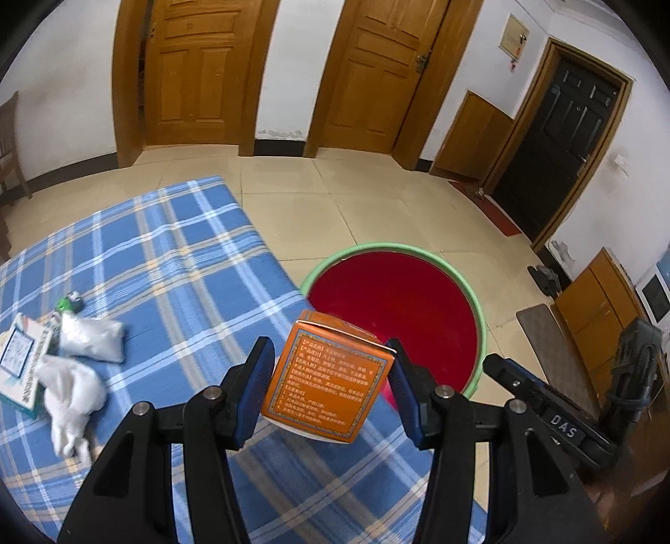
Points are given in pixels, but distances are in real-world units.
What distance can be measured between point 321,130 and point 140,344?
1.77 metres

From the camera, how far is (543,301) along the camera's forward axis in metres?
1.32

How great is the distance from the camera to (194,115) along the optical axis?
138.1 cm

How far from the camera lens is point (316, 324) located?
0.324 feet

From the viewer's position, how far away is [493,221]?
1.87 meters

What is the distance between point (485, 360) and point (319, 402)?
159 millimetres

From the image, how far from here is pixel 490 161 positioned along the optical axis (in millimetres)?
2086

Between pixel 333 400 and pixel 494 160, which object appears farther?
pixel 494 160

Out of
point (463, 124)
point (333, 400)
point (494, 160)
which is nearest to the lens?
point (333, 400)

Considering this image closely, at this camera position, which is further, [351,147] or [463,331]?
[351,147]

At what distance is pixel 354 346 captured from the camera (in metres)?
0.09

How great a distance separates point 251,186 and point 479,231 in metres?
1.57

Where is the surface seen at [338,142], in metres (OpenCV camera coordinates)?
(0.058, -1.101, 1.903)

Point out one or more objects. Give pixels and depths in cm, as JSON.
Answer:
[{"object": "bench", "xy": [167, 260], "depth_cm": 22.6}, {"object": "orange box", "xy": [327, 383], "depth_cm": 9.3}, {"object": "basin", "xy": [478, 309], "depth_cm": 30.1}]

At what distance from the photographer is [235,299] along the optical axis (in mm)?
220

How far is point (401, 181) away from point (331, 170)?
22.04 inches

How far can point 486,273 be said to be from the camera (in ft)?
4.36

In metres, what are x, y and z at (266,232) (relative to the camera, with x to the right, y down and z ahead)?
(-0.288, -0.195, 1.110)
